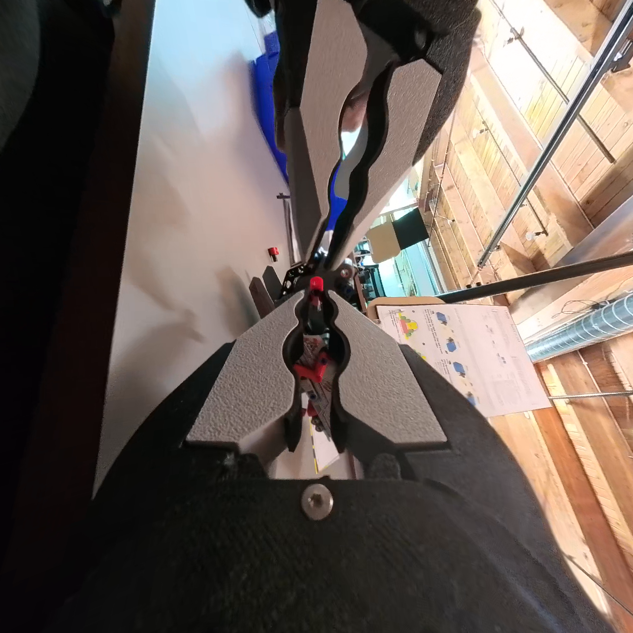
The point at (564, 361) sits 3774mm from the camera.
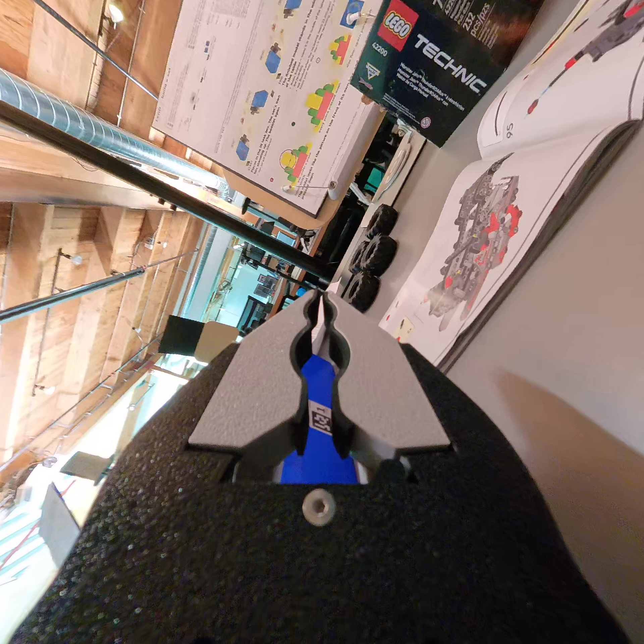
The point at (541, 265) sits 148mm from the camera.
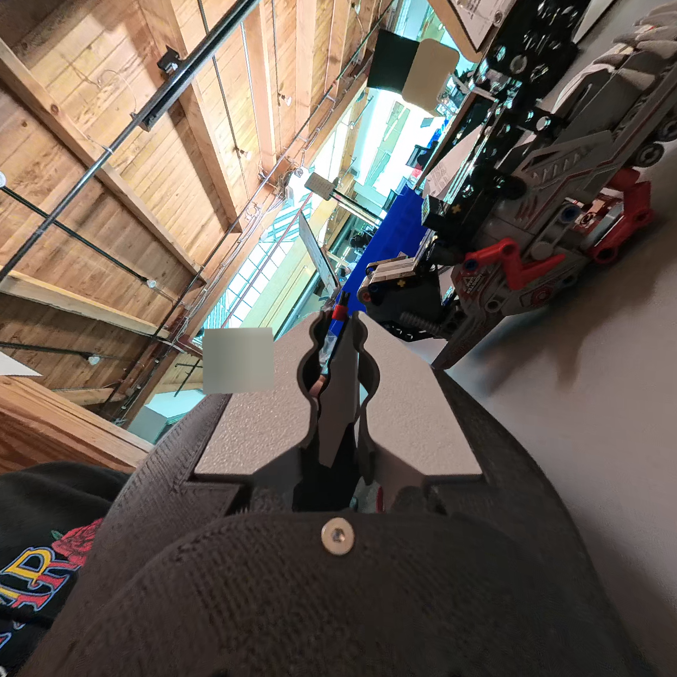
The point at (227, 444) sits 69mm from the camera.
